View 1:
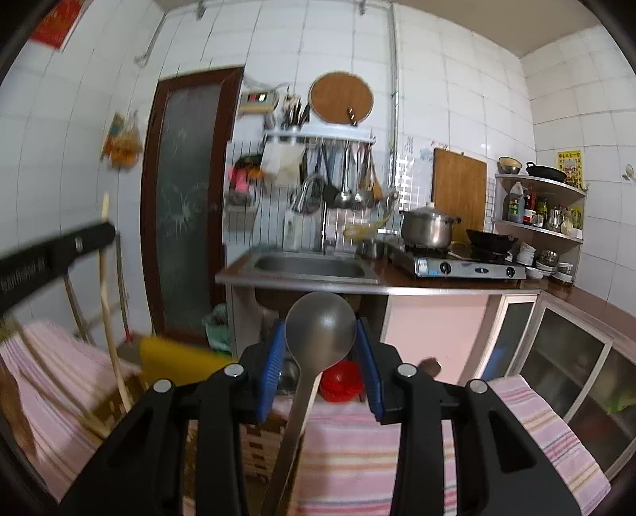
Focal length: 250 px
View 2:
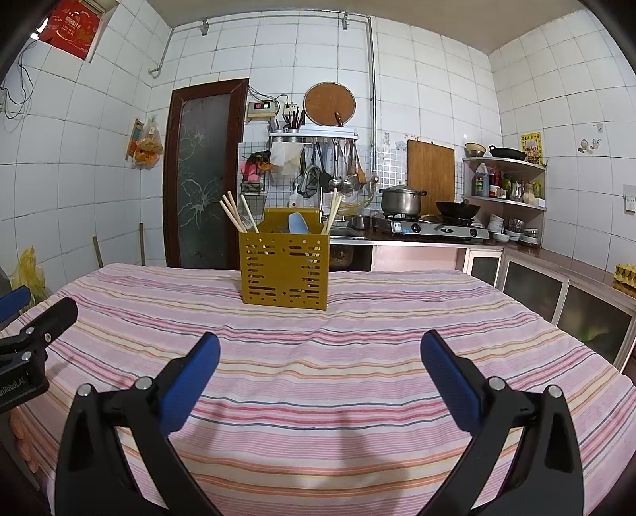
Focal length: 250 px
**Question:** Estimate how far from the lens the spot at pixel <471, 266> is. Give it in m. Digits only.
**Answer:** 1.25

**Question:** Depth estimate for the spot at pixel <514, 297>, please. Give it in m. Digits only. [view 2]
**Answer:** 1.15

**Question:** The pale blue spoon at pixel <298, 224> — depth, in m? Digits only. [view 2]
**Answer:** 0.45

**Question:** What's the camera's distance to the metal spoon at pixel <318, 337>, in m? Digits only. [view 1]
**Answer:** 0.12

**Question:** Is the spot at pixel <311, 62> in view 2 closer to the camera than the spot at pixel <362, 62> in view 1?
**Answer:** no

